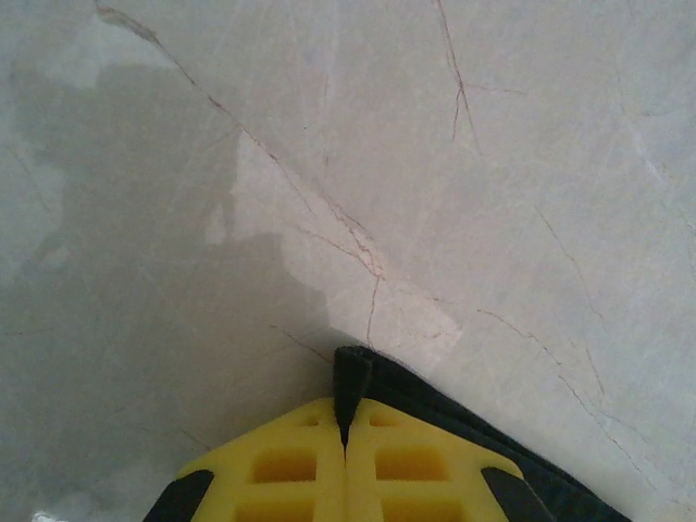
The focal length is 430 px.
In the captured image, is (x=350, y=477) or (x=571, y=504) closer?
(x=350, y=477)

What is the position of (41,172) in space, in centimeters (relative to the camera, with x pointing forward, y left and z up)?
(6.6, 4.7, 1.4)

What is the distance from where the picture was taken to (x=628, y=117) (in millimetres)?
113

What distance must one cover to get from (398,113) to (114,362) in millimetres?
73

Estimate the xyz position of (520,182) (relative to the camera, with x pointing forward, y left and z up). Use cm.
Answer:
(10.4, -4.4, 2.0)

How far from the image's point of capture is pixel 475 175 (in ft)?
0.32

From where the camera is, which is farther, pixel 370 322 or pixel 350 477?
pixel 370 322

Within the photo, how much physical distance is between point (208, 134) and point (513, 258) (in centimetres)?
7.9

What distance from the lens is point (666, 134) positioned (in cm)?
12.0

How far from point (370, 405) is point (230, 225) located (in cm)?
4.5

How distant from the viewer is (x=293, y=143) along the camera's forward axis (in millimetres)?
80

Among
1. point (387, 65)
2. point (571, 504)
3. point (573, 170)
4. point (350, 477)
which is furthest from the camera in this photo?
point (571, 504)

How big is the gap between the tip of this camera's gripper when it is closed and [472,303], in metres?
0.04

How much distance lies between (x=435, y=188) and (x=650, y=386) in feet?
0.40

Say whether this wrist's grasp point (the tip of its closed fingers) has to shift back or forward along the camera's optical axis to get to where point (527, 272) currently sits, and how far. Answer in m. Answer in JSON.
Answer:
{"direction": "forward", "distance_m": 0.020}

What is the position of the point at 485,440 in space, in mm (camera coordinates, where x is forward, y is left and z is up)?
(119, -40, -50)

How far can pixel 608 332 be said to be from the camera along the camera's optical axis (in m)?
0.13

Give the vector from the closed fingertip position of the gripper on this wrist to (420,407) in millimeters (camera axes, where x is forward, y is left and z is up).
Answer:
(13, -19, -1)

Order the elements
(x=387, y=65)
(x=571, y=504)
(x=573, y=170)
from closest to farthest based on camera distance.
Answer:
(x=387, y=65), (x=573, y=170), (x=571, y=504)

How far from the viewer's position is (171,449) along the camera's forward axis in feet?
0.28

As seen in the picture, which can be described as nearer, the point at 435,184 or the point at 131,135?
the point at 131,135

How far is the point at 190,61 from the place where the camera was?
70mm

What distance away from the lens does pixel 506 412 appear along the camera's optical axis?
0.404 ft

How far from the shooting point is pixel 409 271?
3.84 inches

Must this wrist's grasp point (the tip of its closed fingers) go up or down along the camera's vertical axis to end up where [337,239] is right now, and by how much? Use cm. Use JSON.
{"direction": "up", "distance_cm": 4.0}

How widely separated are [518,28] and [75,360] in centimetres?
11.1

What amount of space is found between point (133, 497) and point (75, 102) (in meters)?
0.07
